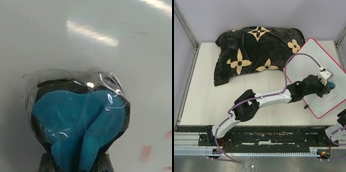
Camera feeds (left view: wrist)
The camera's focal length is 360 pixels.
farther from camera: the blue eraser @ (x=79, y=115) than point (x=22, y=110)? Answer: No.
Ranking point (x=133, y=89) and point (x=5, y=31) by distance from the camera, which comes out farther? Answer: point (x=133, y=89)
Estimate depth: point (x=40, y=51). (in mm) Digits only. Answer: 141
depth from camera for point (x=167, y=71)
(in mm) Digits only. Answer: 159
